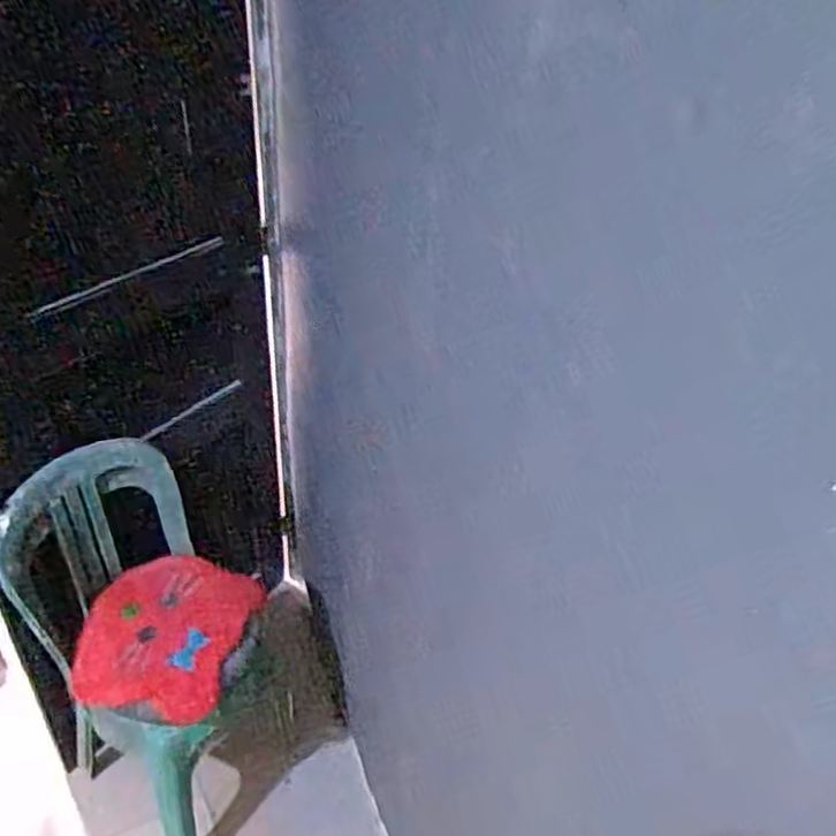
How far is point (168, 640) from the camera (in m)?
1.643
